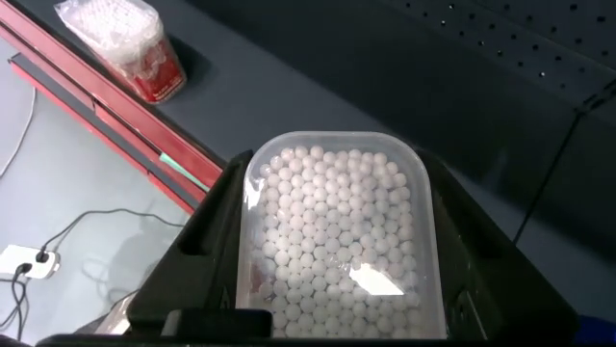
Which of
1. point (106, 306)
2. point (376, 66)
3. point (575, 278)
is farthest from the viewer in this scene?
point (106, 306)

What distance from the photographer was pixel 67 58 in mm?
400

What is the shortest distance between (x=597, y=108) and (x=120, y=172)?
143.6 centimetres

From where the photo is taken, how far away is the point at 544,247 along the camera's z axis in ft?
0.960

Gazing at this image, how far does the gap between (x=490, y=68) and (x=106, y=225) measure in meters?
1.361

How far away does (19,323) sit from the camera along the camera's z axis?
1117 millimetres

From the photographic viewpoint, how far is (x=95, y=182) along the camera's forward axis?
1276mm

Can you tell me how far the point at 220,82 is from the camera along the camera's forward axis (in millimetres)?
359

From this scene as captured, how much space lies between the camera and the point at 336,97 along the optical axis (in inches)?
13.76

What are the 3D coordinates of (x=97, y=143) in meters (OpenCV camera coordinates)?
(-0.865, -0.134, 1.311)

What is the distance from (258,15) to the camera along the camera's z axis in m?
0.402

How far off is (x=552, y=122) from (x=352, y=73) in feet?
0.730

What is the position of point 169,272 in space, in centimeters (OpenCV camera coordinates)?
(-3.3, 2.4, 7.7)

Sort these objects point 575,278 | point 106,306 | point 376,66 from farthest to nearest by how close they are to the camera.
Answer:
point 106,306 → point 376,66 → point 575,278

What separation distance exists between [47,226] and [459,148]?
1475 millimetres

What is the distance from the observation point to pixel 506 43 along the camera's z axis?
0.340 metres

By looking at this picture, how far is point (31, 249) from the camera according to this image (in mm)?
1182

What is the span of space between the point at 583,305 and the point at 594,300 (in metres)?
0.011

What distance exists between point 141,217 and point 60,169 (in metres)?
0.397

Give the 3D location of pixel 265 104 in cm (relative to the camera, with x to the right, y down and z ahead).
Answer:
(-4.4, -7.7, 34.6)

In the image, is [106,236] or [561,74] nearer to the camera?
[561,74]

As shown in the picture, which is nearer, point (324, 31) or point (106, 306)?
point (324, 31)

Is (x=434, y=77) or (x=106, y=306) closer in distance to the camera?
(x=434, y=77)
